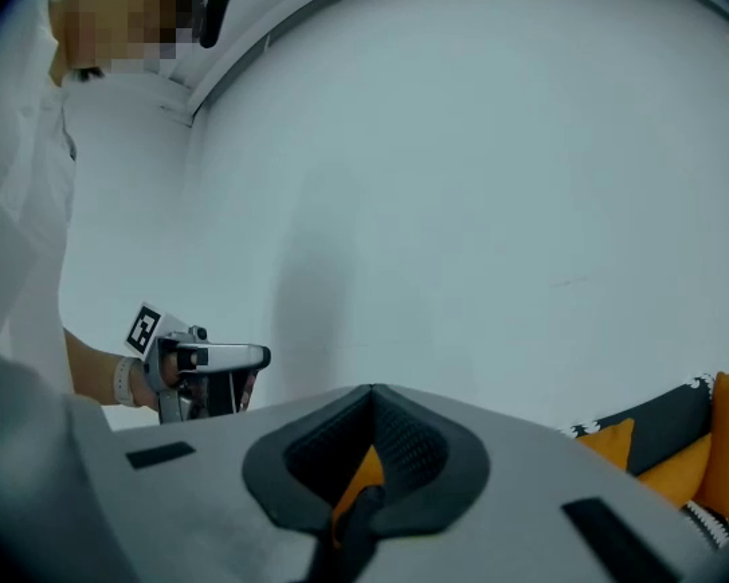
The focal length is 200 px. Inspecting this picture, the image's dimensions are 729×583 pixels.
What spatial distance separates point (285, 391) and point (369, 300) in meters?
0.49

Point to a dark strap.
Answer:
(349,528)

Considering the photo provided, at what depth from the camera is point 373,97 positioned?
1.533ft

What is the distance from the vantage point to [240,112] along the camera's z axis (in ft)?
2.73

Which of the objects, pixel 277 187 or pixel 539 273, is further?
pixel 277 187

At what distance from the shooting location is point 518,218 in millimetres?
348

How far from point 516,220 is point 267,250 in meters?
0.75

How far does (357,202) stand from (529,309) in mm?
494

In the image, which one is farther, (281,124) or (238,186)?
(238,186)

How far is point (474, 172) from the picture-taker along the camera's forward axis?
37.8cm

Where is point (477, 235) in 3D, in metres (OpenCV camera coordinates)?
(0.245, -0.120, 0.393)

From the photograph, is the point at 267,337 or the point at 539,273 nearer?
the point at 539,273

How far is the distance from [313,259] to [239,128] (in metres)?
0.98

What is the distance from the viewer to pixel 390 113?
0.45 meters

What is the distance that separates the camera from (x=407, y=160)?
0.45 metres

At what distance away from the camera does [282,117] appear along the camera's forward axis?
2.137 ft

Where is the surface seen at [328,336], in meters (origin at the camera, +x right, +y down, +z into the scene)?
(-0.106, 0.132, 0.586)

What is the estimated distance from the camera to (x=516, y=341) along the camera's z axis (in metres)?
0.37
